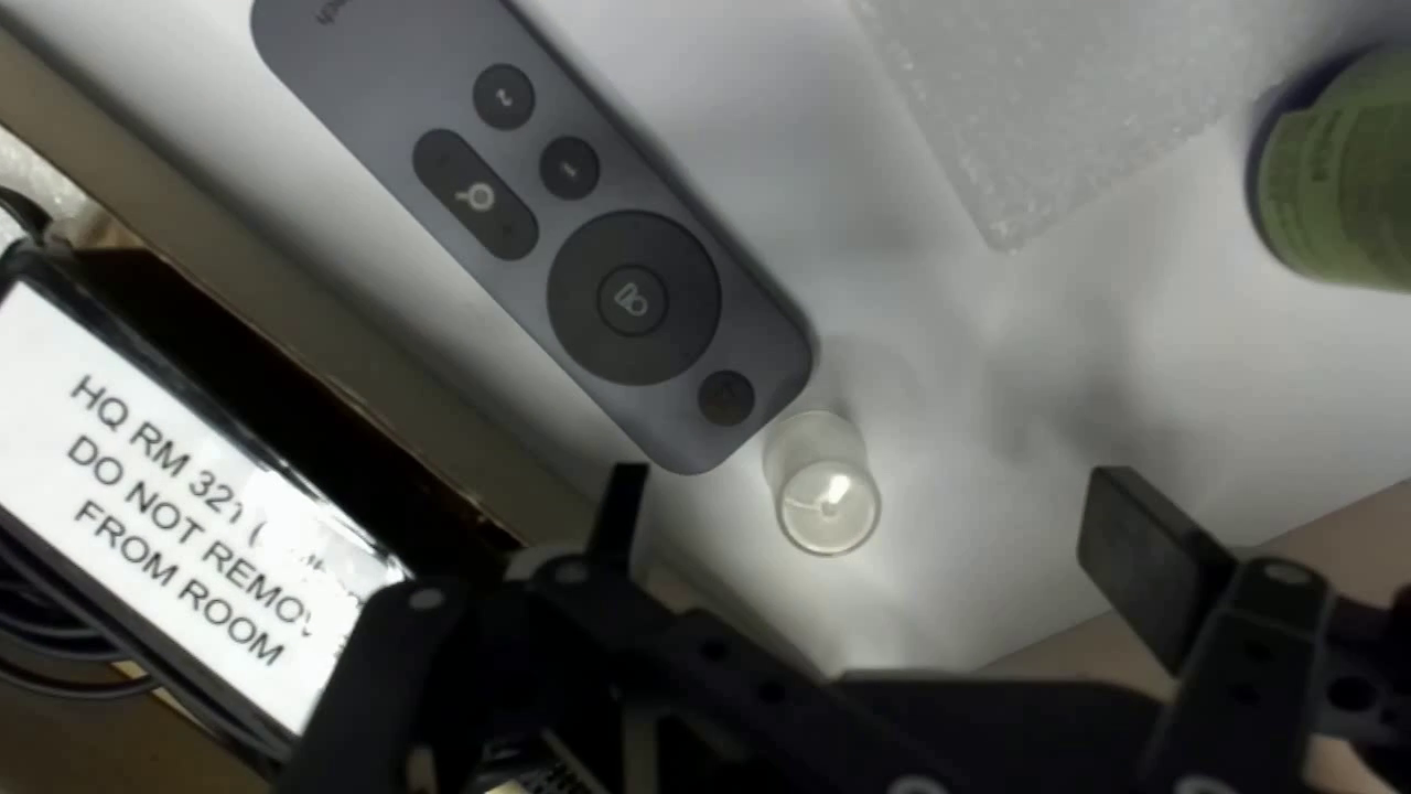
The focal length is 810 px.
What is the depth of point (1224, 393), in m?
0.189
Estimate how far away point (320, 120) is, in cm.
17.6
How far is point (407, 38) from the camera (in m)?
0.168
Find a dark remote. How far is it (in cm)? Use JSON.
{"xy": [438, 86], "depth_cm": 17.0}
